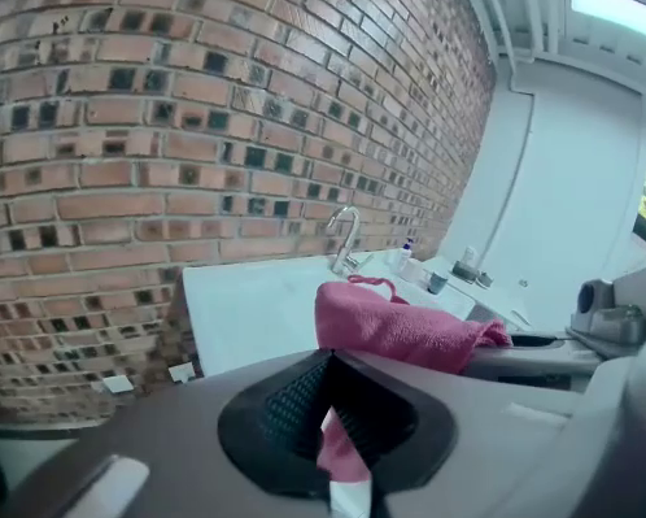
Q: How much distance separates the camera from the chrome faucet? [millimeters] Say it as you would aloud.
A: six hundred ninety-one millimetres
